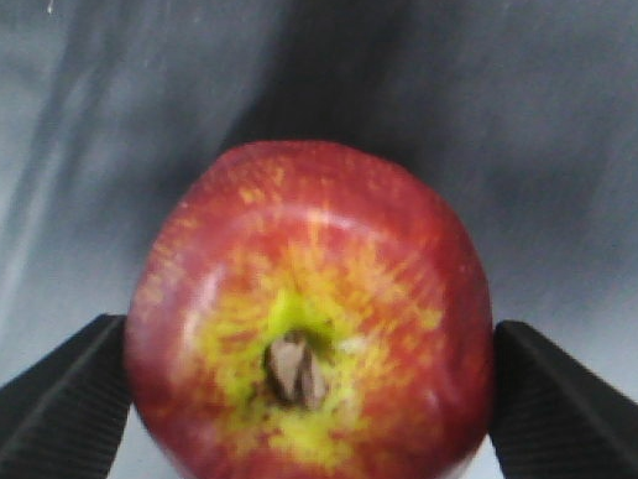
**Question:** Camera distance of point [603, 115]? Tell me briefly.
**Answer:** 6.1 inches or so.

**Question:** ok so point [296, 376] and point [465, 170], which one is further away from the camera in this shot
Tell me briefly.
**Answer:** Looks like point [465, 170].

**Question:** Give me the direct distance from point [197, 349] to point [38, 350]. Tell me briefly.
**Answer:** About 3.6 inches apart.

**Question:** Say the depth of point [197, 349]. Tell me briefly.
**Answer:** 3.6 inches.

